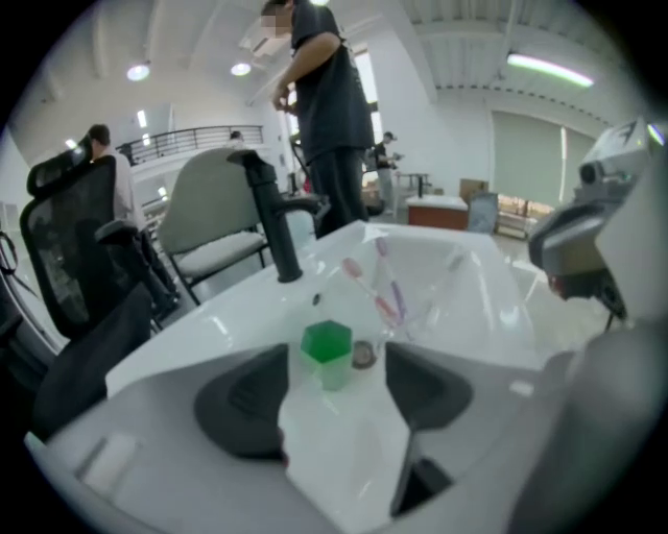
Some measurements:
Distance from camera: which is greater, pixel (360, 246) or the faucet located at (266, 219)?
Pixel (360, 246)
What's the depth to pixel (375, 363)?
236 mm
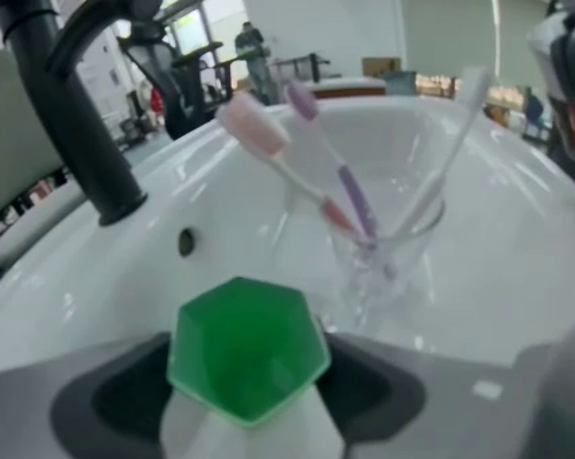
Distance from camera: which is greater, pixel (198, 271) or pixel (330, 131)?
Pixel (330, 131)
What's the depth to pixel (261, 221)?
225 mm
